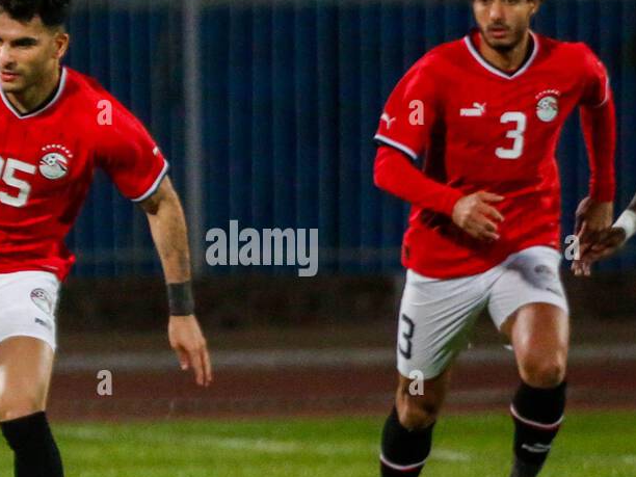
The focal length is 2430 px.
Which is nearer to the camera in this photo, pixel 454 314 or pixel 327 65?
pixel 454 314

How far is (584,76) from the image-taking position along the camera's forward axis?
342 inches

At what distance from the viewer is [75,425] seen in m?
15.3

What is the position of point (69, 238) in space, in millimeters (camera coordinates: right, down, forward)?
(-2157, 0, 20993)

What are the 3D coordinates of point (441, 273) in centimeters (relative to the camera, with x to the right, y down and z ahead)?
(44, 13, 864)

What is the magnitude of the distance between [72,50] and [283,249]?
2.48 metres

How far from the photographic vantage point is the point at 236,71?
68.5ft

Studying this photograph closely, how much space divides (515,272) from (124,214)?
1257cm

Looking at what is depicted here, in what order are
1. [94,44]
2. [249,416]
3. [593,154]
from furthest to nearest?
1. [94,44]
2. [249,416]
3. [593,154]

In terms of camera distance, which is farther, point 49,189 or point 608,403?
point 608,403

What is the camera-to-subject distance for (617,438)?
13.9 m

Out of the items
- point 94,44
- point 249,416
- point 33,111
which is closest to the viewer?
point 33,111

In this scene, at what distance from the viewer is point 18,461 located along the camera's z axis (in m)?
7.44

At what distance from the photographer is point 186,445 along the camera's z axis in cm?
1398

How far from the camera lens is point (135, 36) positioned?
20.8 meters

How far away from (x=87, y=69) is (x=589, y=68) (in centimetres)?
1233

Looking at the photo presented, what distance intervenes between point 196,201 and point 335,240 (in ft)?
4.21

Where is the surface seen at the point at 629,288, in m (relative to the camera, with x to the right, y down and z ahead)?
(2.68, 0.43, 20.95)

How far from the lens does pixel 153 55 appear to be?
68.1ft

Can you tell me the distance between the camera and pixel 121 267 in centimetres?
2108

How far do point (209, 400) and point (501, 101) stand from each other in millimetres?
8522

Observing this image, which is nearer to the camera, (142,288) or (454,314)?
(454,314)

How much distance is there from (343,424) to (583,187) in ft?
19.8
